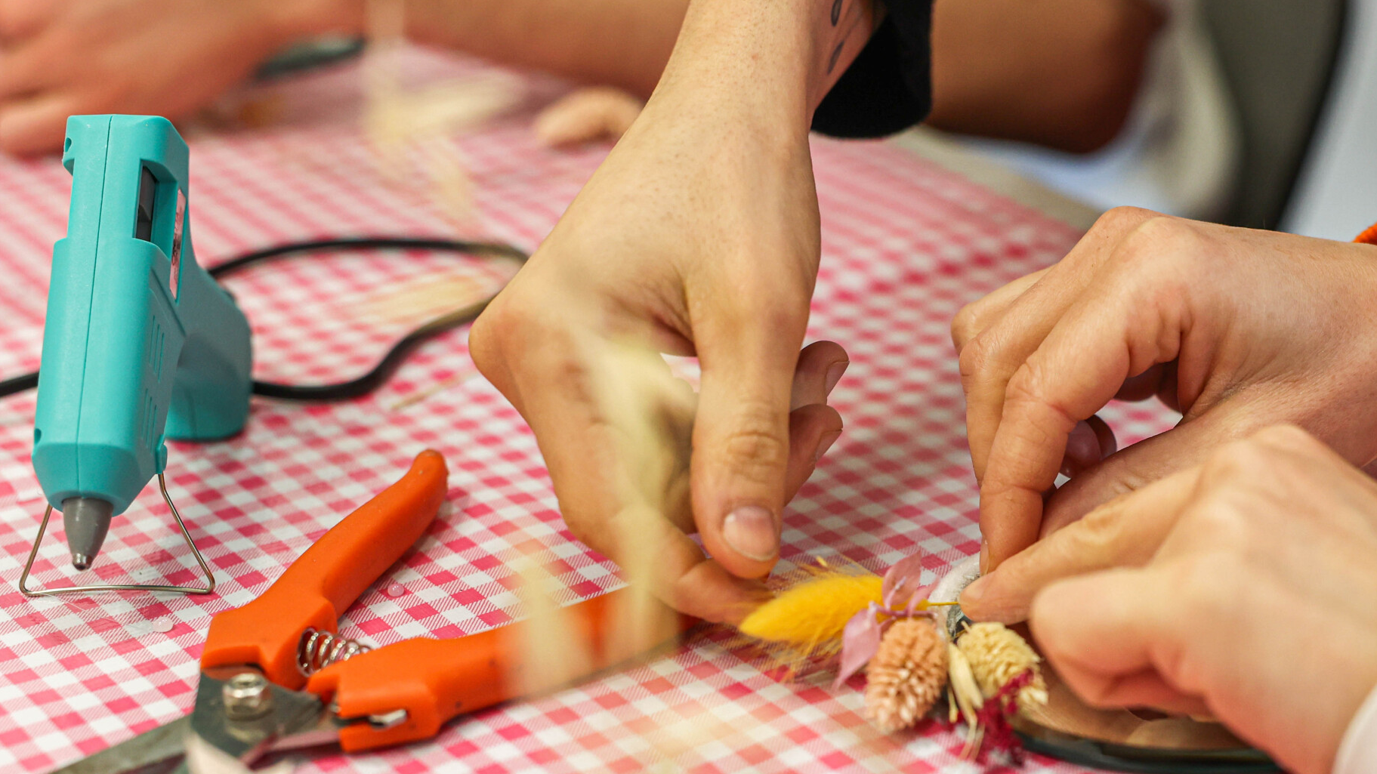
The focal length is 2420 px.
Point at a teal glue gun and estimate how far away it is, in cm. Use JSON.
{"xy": [129, 332], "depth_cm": 61.8}
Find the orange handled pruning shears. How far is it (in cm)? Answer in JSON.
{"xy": [356, 683], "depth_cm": 56.2}
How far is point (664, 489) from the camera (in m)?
0.612
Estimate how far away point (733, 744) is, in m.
0.576
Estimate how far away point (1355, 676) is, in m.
0.519
